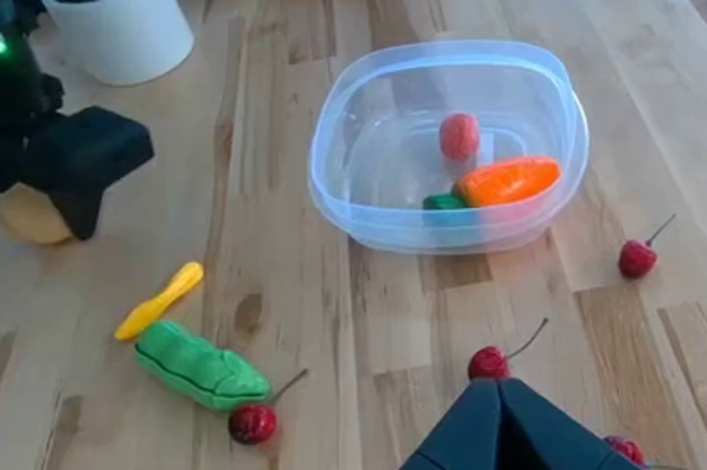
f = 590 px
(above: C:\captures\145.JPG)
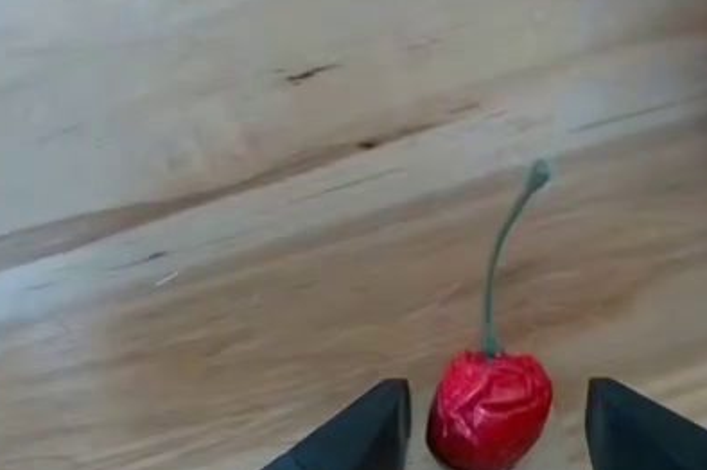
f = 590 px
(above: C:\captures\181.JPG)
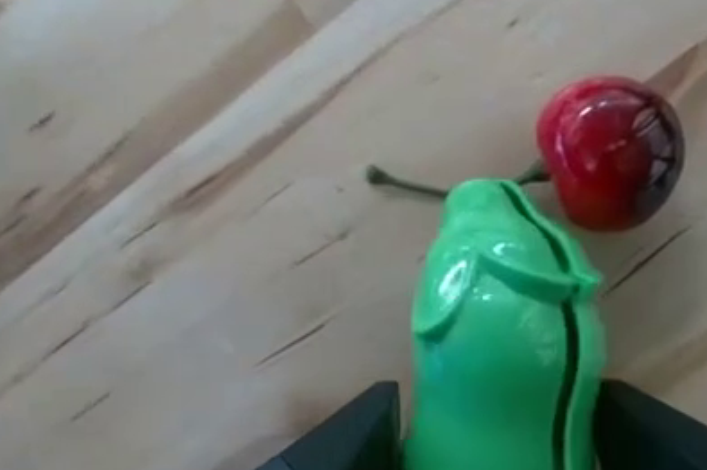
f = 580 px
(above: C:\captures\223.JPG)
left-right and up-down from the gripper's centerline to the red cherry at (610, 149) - right by 15 mm and up by 47 mm
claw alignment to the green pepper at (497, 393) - left by 3 mm and up by 14 mm
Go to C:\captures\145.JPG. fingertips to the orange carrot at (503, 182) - 267 mm
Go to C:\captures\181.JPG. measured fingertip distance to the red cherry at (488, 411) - 12 mm
